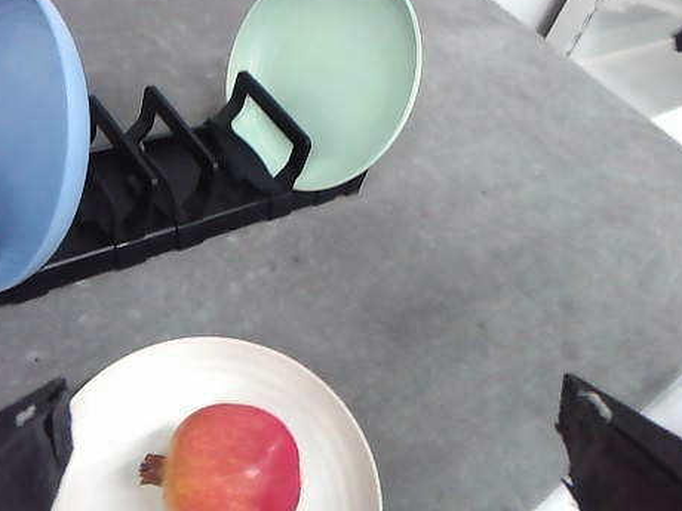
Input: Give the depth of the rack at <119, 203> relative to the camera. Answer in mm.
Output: 521 mm
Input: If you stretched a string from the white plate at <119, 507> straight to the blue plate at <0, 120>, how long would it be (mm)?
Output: 267 mm
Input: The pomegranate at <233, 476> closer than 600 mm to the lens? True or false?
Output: true
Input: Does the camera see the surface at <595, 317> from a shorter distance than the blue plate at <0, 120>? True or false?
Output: false
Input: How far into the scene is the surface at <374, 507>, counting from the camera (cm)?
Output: 42.4 cm
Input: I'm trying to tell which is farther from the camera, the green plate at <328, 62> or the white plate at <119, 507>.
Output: the green plate
